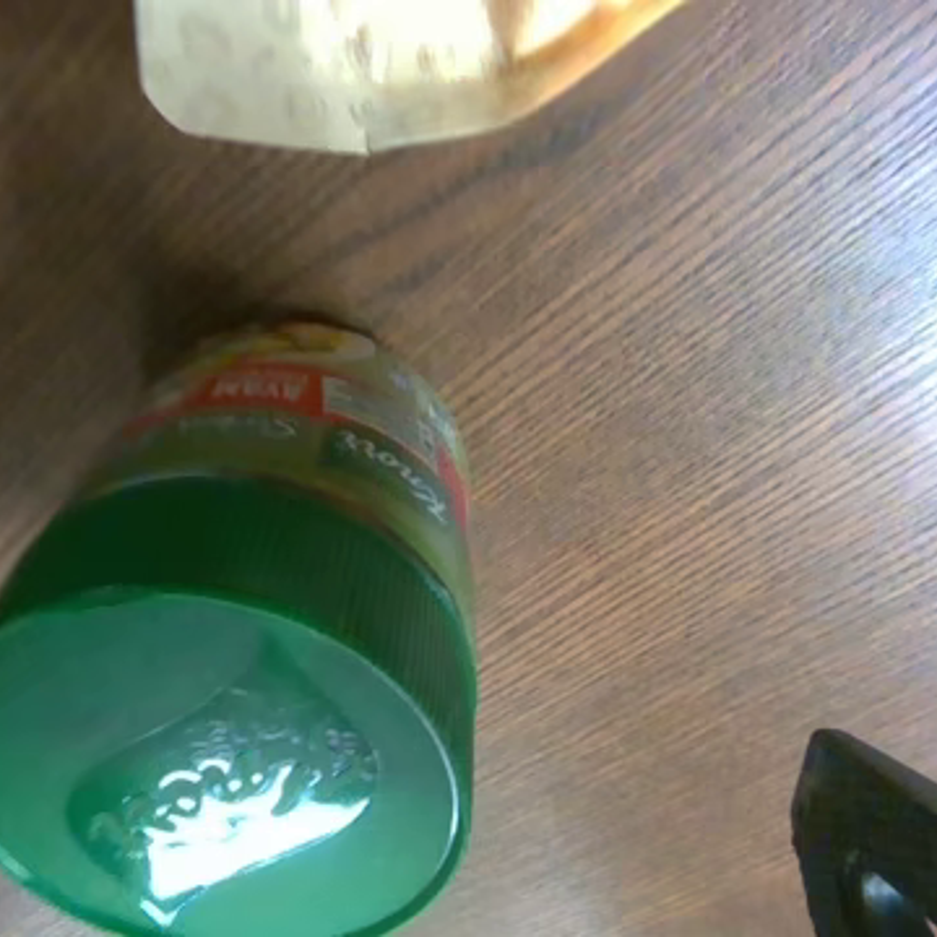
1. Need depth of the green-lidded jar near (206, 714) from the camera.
~94 mm
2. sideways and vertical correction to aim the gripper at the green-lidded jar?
left: 17 mm and up: 7 mm
